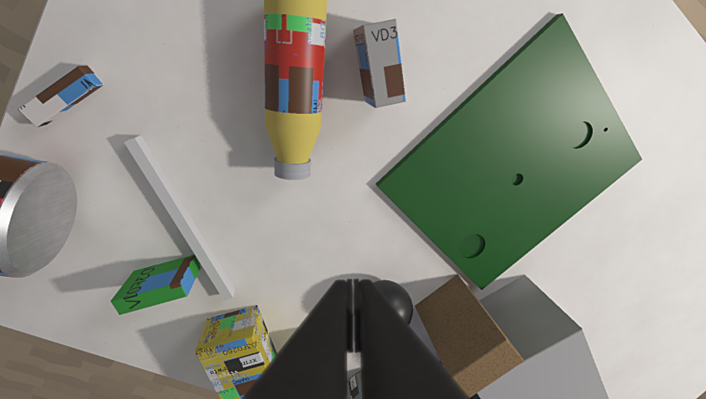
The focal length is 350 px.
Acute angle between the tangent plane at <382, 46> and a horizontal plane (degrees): 0
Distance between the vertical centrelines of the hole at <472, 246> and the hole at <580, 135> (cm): 14.9
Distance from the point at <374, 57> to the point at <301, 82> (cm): 5.4
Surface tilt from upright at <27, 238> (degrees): 0
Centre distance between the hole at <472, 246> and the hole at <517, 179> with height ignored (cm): 8.2
